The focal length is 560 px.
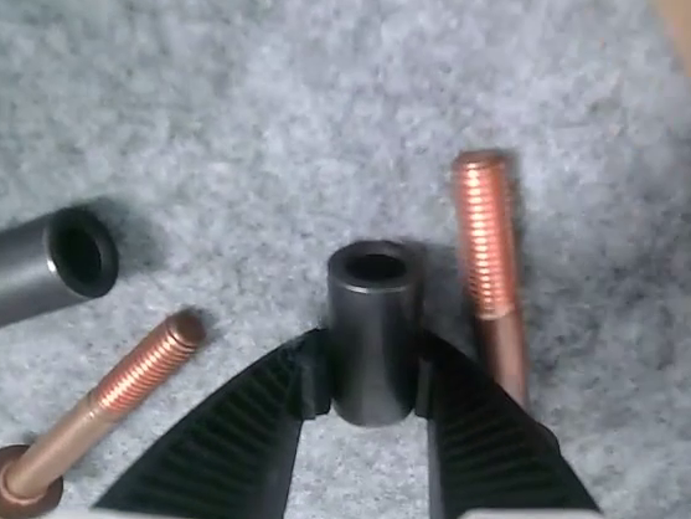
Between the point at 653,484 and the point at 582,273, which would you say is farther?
the point at 653,484

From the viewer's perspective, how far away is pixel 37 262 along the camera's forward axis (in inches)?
4.00

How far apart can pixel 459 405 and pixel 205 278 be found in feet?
0.188

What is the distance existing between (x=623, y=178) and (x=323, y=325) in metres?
0.066

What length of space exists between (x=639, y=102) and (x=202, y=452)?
0.092 m

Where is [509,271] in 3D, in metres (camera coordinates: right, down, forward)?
(0.030, 0.002, 0.101)

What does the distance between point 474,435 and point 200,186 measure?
6.7cm

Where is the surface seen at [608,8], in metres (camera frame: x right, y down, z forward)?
(0.041, -0.039, 0.086)

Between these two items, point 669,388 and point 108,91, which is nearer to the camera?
point 108,91

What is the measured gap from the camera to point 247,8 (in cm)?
9.1

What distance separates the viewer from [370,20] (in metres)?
0.090

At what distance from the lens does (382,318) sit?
0.094 metres

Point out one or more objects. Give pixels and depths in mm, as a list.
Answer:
- sleeve [372,318]: 94 mm
- bolt [489,250]: 98 mm

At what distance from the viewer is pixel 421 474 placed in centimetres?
14.1

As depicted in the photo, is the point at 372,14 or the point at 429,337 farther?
the point at 429,337

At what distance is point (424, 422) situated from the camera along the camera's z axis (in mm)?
131

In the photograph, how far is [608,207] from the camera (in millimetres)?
102

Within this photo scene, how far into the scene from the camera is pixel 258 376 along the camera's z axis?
0.106 metres
